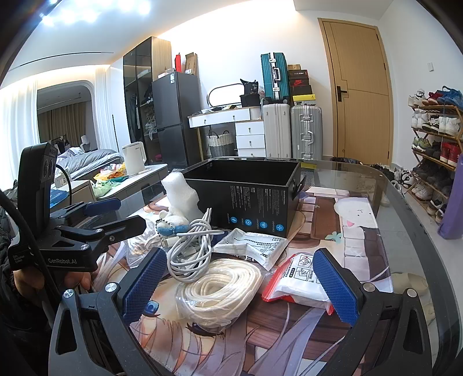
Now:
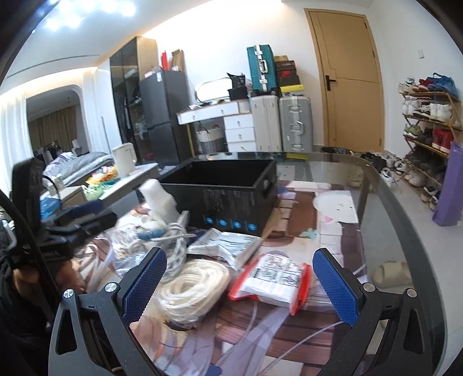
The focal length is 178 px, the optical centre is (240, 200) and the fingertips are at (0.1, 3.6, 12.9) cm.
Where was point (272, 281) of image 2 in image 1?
[309, 280]
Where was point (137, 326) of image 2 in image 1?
[153, 331]
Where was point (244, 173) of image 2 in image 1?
[272, 172]
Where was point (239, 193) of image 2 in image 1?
[270, 192]
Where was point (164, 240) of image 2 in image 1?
[189, 235]
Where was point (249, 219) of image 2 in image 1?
[277, 219]
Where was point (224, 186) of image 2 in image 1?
[254, 184]
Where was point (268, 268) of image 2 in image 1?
[302, 268]
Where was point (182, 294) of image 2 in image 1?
[211, 295]
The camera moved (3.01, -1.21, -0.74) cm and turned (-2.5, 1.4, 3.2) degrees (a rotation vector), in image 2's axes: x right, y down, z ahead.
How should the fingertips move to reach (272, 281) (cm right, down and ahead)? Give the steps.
Same point in image 1: (309, 280)
Lens distortion: too large to triangulate
Depth ≈ 14.3 cm
Right of the camera ≈ 2.8 cm
Down from the camera ≈ 7.1 cm
From the fingertips = (right, down, depth) - fingertips = (2.8, 7.1, 14.3) - (0.1, 3.6, 12.9) = (2.7, 3.5, 1.4) cm
If I closed now, would that point be between the fingertips? no
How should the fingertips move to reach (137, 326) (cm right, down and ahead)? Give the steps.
Same point in image 1: (153, 331)
Lens distortion: too large to triangulate
Depth ≈ 12.3 cm
Right of the camera ≈ -10.4 cm
Down from the camera ≈ 12.8 cm
From the fingertips = (right, down, depth) - fingertips = (-10.4, 12.8, 12.3) - (0.1, 3.6, 12.9) = (-10.5, 9.2, -0.6) cm
If I closed now, would that point be between the fingertips? no
